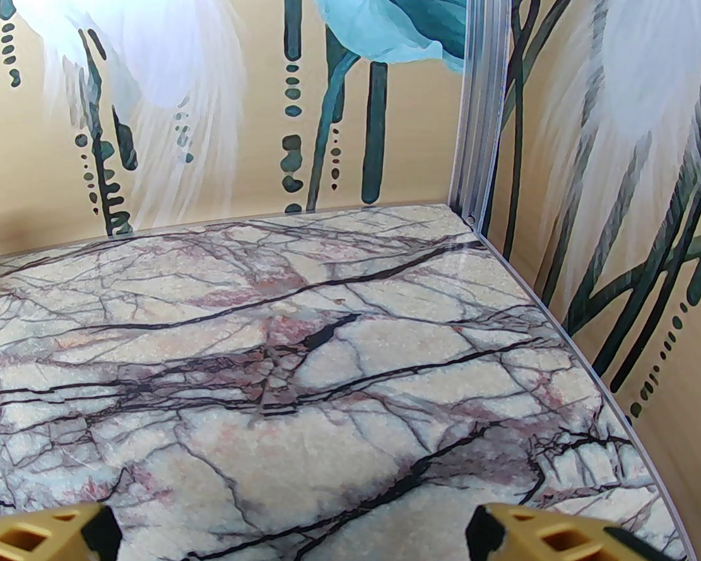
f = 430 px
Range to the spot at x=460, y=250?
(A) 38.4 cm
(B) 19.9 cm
(A)

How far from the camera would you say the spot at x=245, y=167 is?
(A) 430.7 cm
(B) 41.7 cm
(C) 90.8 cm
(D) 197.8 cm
(B)

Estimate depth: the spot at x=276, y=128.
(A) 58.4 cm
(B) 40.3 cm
(B)

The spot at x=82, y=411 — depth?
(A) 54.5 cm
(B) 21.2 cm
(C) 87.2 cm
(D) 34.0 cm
(B)

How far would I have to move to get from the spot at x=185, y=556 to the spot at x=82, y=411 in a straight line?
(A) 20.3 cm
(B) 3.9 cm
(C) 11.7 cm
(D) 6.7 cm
(C)

